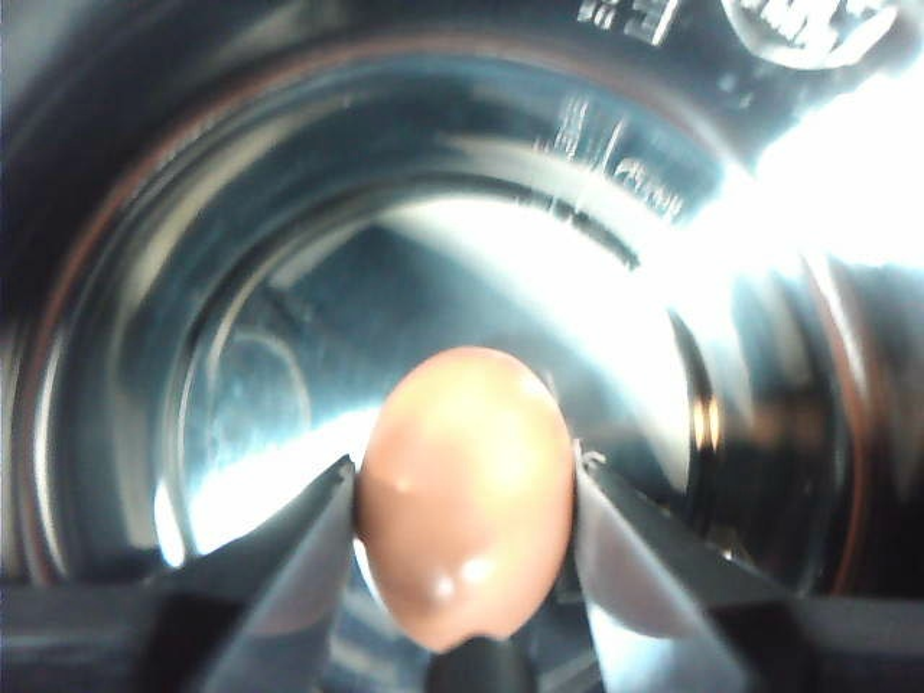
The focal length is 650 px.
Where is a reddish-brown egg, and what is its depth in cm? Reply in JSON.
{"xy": [462, 498], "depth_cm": 10.6}
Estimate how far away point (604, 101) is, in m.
0.136
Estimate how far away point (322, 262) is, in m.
0.171
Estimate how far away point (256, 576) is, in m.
0.083
